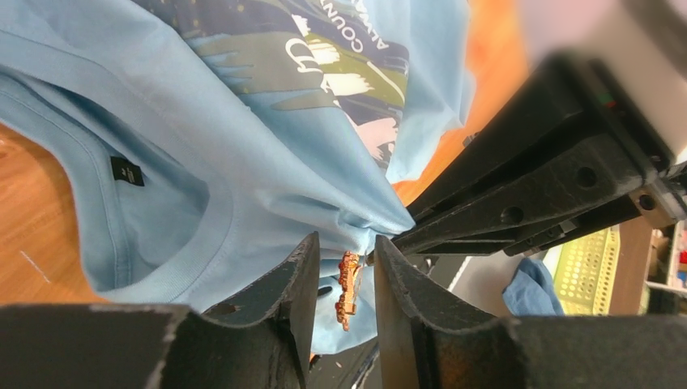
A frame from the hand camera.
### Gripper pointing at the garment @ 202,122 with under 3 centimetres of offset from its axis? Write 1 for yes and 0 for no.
0

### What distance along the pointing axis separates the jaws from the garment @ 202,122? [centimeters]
4.8

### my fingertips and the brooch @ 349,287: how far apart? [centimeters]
2.9

